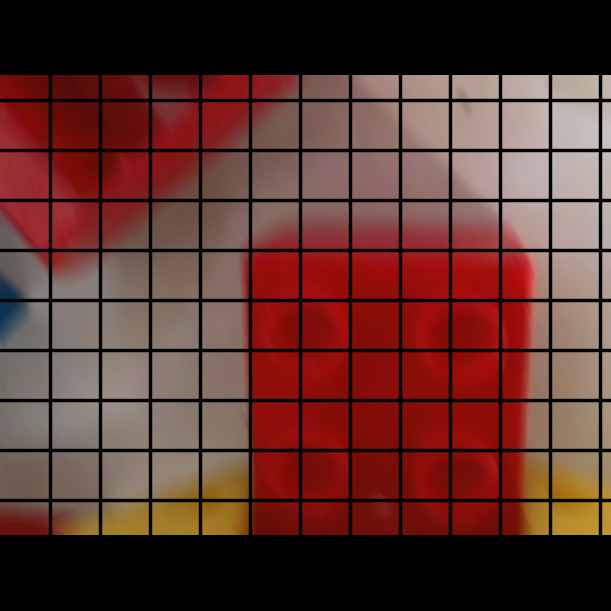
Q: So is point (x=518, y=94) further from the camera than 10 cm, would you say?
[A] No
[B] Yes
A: A
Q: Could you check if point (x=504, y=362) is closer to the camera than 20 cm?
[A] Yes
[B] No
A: A
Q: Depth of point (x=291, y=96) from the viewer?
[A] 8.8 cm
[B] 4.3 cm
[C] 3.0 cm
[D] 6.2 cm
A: A
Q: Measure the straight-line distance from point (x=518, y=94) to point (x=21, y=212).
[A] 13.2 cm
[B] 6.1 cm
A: B
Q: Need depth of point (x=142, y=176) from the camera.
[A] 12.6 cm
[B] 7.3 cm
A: B
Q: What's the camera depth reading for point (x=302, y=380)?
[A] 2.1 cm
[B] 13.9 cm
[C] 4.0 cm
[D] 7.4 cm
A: D
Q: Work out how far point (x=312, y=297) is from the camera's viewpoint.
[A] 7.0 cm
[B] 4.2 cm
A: A
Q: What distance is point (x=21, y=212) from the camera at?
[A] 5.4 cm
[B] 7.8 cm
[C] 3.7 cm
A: B
